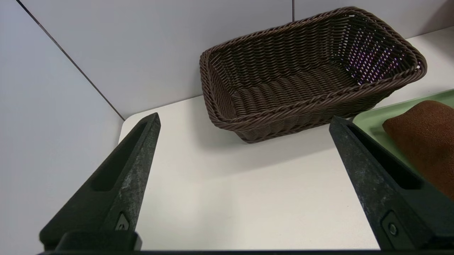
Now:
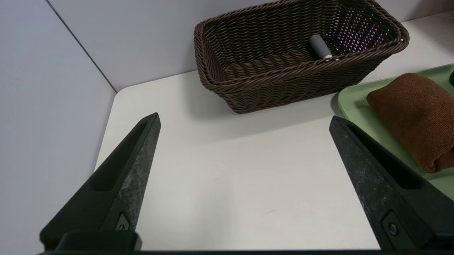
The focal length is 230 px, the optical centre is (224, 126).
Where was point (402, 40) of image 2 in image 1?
[419, 67]
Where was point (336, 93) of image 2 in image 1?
[350, 118]
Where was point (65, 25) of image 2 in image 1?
[70, 60]
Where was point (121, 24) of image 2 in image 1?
[125, 56]
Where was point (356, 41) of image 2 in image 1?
[367, 63]
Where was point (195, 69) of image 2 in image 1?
[201, 94]
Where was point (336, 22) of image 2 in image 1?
[345, 42]
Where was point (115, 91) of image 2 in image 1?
[123, 119]
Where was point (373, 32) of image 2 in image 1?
[386, 56]
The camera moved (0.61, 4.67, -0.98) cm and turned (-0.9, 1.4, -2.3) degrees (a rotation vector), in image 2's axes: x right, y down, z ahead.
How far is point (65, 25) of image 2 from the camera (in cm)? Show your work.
Match in image 1: (70, 60)
Lens distortion: small
Corrected for the turn = (70, 60) rotated by (0.9, -1.4, 2.3) degrees = (64, 49)
Disparity in y = 49 − 25 = 24 px
Pixels from centre = 49 − 126 = -77 px
Depth = (focal length × move down − pixels from centre × move ahead) ÷ disparity = (230 × 4.67 − (-77) × (-0.98)) ÷ 24 = (1074.1 − 75.46) ÷ 24 = 998.64 ÷ 24 = 41.6 cm
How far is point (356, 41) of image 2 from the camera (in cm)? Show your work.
Match in image 1: (367, 63)
Lens distortion: small
Corrected for the turn = (367, 63) rotated by (0.9, -1.4, 2.3) degrees = (362, 66)
Disparity in y = 66 − 41 = 25 px
Pixels from centre = 66 − 126 = -60 px
Depth = (focal length × move down − pixels from centre × move ahead) ÷ disparity = (230 × 4.67 − (-60) × (-0.98)) ÷ 25 = (1074.1 − 58.8) ÷ 25 = 1015.3 ÷ 25 = 40.6 cm
